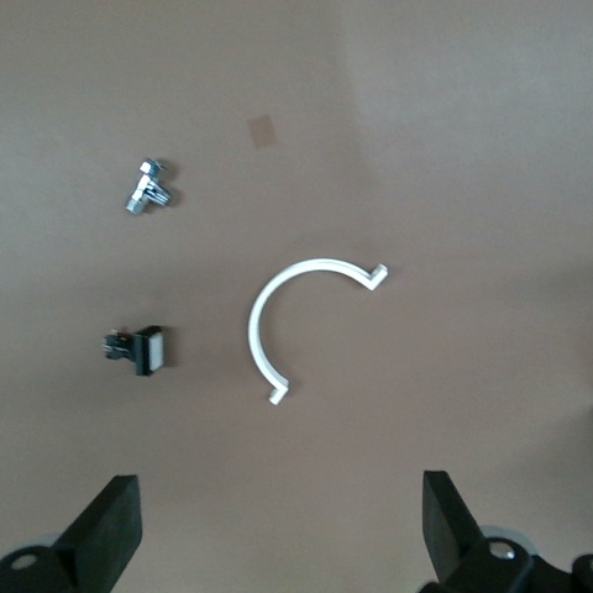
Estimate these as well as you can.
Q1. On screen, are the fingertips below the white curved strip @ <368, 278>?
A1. Yes

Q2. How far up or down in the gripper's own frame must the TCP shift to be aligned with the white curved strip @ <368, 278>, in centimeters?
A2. 5.6 cm up

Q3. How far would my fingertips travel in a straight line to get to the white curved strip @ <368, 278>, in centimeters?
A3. Approx. 37.1 cm

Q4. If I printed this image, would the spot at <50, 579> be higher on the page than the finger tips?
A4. No

